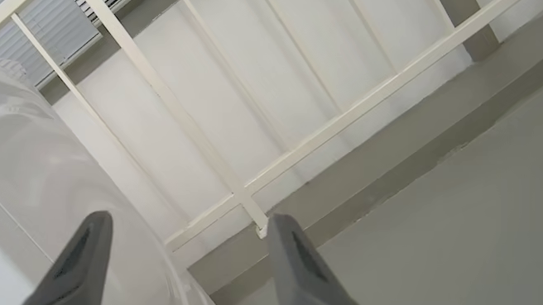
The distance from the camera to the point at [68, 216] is 17.9 in.
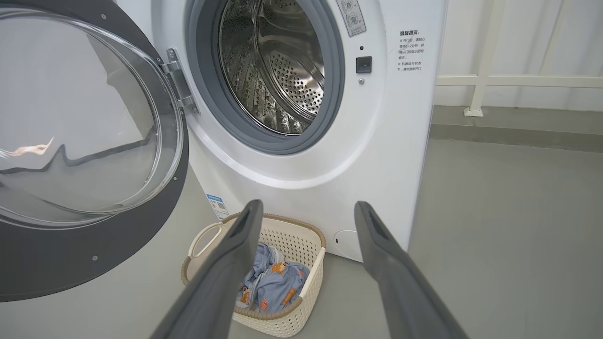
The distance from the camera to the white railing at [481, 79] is 35.8 in.
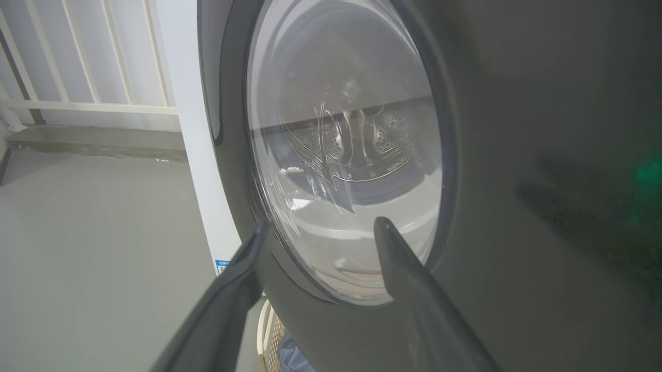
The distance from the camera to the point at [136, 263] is 26.7 in.
